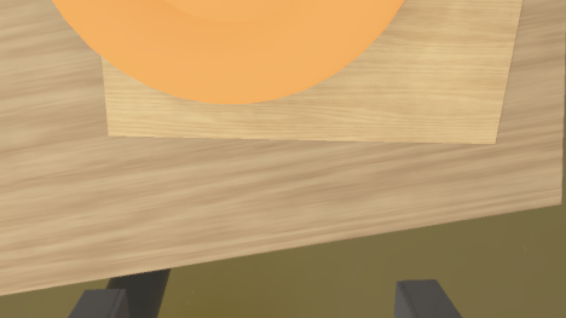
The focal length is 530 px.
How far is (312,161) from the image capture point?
0.419m

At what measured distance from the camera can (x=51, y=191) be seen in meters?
0.419

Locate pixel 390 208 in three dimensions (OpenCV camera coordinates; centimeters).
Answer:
(8.7, 4.0, 43.7)

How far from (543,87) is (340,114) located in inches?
6.03

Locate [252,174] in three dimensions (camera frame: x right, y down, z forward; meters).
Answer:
(-0.024, 0.012, 0.421)

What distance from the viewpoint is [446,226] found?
1202mm

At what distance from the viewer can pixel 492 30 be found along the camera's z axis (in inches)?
15.28

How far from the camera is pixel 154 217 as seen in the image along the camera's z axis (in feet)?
1.414

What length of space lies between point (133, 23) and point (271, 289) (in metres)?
0.967

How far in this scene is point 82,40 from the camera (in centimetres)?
37.9

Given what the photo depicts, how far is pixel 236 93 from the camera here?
0.381 m

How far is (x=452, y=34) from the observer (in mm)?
388

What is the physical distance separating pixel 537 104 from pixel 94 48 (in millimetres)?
327

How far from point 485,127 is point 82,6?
12.02 inches

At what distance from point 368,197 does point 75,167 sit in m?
0.232

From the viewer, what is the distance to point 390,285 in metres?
1.253

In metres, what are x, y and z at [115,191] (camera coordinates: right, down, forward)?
(-0.133, 0.026, 0.421)
